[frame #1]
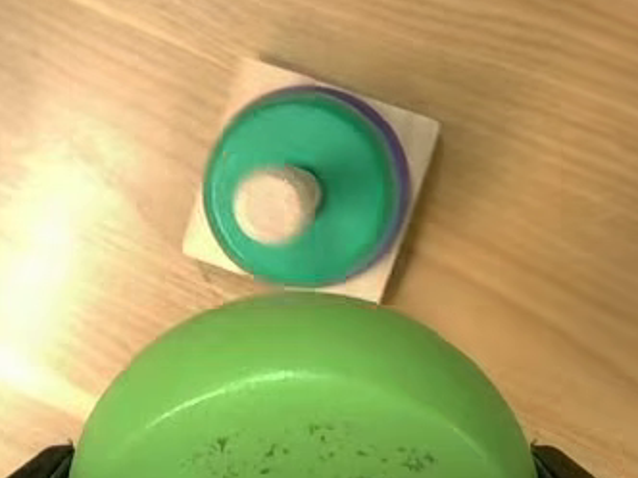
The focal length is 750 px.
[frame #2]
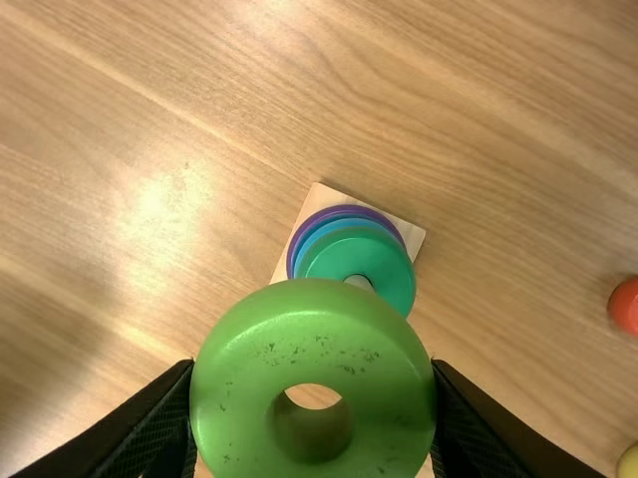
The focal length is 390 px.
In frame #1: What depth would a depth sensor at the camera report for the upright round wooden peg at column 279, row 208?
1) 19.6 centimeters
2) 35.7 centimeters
1
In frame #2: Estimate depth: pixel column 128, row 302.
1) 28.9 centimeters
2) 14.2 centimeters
1
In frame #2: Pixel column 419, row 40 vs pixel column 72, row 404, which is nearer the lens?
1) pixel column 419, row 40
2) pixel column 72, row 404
1
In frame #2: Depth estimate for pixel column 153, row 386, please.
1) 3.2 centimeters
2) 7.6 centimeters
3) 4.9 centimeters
2
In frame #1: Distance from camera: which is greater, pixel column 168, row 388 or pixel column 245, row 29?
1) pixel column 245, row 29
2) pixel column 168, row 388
1
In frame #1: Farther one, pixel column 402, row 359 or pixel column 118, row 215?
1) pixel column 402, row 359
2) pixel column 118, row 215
2
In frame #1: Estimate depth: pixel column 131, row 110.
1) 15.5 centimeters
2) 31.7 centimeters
2
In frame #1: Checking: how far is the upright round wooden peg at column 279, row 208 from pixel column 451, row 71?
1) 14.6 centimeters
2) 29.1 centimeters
1
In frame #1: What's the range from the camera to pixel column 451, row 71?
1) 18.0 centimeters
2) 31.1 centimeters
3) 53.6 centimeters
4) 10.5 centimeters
2
